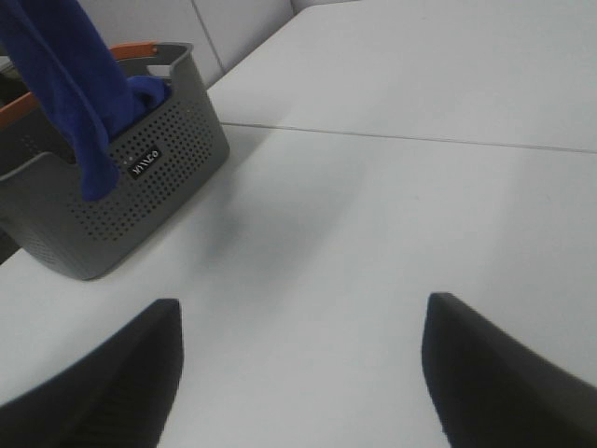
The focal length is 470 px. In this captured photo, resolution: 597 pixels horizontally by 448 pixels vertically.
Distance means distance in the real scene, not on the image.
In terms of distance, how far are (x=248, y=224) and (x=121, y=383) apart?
572 mm

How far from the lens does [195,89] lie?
2.307 ft

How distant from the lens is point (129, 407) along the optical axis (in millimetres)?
87

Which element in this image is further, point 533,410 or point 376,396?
point 376,396

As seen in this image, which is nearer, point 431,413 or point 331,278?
point 431,413

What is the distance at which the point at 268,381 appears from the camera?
0.456 metres

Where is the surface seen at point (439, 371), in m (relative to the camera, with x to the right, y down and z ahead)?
(0.033, 0.038, 0.110)

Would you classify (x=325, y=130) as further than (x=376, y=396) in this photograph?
Yes

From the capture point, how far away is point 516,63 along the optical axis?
763 mm

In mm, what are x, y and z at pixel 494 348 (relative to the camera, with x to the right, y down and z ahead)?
(37, 26, 88)

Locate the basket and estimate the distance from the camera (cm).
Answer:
(159, 178), 68.5 cm

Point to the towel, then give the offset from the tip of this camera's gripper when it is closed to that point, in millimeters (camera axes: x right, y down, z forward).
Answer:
[65,84], offset (-203, -139, 290)

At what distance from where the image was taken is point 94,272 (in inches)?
25.69

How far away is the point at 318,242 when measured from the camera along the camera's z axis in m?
0.583

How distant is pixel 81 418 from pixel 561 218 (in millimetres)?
535

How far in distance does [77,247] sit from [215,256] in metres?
0.181

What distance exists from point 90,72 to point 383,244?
36.6 centimetres

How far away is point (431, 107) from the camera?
74.1 cm

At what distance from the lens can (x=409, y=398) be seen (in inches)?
15.66

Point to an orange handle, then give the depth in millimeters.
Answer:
[141,49], 804 millimeters
